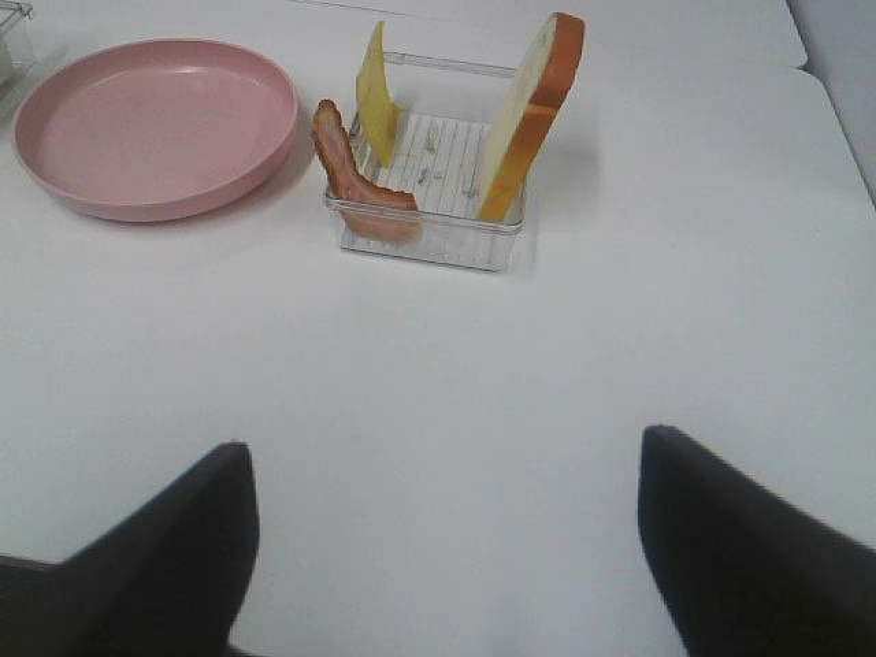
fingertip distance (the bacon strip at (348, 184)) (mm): 356
